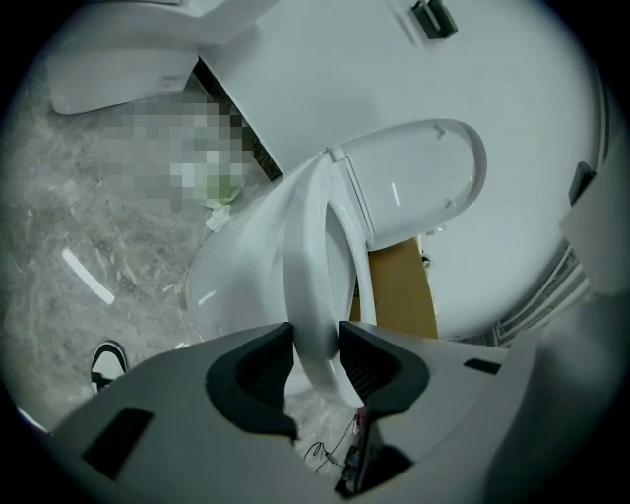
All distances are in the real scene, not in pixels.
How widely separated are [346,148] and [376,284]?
17.61 inches

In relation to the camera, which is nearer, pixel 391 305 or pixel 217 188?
pixel 391 305

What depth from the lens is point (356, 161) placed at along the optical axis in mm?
408

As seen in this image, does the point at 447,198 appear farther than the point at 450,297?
No

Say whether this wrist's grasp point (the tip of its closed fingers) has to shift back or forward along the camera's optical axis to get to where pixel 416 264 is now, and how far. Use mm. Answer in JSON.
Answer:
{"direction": "forward", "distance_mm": 346}

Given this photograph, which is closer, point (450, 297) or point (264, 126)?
point (264, 126)

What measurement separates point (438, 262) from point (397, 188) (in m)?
0.85

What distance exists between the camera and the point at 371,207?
495 millimetres

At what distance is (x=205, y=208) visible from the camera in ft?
1.58

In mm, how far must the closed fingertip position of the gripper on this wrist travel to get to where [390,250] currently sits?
523

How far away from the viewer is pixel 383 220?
1.696ft

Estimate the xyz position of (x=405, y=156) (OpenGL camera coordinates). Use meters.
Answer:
(0.281, 0.297, -0.371)

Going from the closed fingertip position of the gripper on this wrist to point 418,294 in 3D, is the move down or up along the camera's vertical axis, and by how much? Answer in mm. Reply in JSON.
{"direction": "down", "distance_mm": 78}

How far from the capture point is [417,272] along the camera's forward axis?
1.431 ft

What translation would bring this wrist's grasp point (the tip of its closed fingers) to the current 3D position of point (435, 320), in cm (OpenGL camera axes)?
(32.5, -13.6, -20.9)

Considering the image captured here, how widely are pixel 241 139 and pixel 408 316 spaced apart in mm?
1086

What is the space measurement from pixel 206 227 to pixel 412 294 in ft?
2.44

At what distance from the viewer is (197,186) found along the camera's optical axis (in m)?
0.46

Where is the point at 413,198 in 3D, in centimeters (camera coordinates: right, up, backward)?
(35.0, 18.8, -44.8)

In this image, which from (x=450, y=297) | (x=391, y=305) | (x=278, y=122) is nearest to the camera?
(x=391, y=305)

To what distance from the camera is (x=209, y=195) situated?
1.608ft

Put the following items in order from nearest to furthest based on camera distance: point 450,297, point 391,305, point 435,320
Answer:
point 435,320
point 391,305
point 450,297

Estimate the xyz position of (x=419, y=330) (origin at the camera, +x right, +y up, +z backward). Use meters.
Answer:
(0.285, -0.213, -0.324)

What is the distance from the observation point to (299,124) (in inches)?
22.35

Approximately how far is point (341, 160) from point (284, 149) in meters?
0.45

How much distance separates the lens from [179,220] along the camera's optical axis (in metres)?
0.40

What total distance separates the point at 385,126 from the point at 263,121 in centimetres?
60.1
